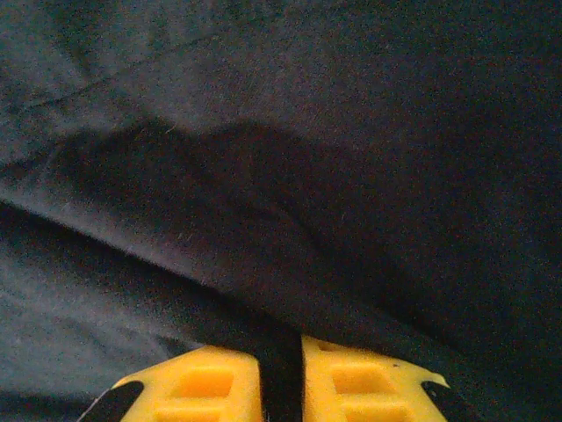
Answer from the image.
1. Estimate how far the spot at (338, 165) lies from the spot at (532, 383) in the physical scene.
about 95 millimeters
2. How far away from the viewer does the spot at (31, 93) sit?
about 103 millimeters
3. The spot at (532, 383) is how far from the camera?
about 110 millimeters
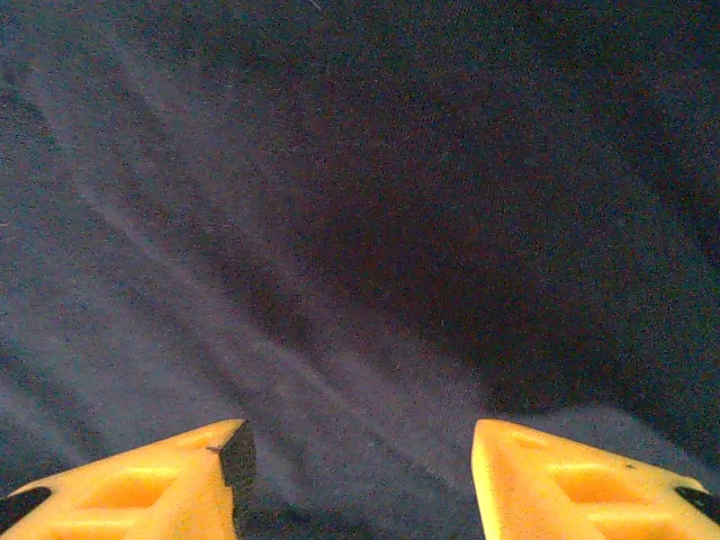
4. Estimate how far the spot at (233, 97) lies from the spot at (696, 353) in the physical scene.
about 132 millimeters
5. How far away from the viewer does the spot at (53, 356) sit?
about 140 millimeters
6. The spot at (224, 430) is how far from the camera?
about 84 millimeters
